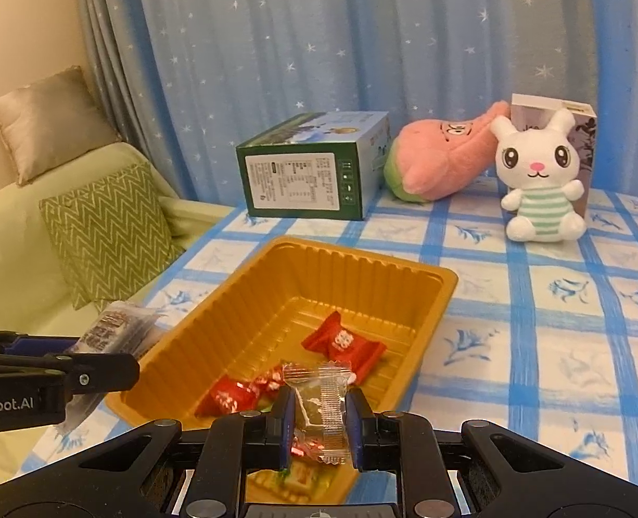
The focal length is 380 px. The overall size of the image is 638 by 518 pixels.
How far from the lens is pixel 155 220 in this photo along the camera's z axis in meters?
1.230

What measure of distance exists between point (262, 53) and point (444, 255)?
2.633 feet

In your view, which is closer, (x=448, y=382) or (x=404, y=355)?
(x=448, y=382)

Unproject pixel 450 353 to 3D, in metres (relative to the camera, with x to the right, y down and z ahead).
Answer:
(0.129, 0.090, 0.357)

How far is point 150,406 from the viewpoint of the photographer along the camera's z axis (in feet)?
0.989

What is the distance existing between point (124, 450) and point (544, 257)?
0.522 meters

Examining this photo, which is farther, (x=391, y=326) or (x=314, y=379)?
(x=391, y=326)

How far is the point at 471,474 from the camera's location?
0.072m

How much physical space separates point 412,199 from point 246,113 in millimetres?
703

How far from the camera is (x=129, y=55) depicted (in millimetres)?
1160

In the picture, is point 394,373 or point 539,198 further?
point 539,198

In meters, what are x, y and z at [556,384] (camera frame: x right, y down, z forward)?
(0.222, 0.110, 0.300)

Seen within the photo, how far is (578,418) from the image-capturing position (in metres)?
0.262

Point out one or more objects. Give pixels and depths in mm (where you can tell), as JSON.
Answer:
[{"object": "clear candy", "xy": [321, 408]}, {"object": "orange tray", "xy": [435, 309], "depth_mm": 321}]

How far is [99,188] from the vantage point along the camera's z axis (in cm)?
110.1

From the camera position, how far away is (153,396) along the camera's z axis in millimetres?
307

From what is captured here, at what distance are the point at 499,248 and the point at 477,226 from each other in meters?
0.065

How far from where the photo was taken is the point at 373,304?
0.409 metres
